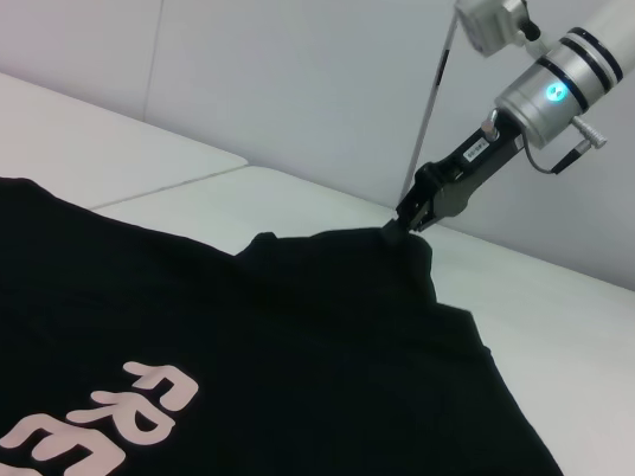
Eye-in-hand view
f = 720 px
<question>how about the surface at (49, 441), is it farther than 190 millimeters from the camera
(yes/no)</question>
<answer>yes</answer>
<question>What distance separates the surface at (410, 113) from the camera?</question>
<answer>805 millimeters</answer>
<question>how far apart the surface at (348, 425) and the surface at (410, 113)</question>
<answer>483 millimeters</answer>
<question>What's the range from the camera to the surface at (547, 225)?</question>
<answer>787 millimeters</answer>
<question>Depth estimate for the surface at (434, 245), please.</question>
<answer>751 millimeters</answer>
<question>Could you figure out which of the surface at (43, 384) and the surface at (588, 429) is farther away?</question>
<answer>the surface at (588, 429)</answer>
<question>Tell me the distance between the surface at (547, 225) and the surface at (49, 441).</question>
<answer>599 millimeters</answer>
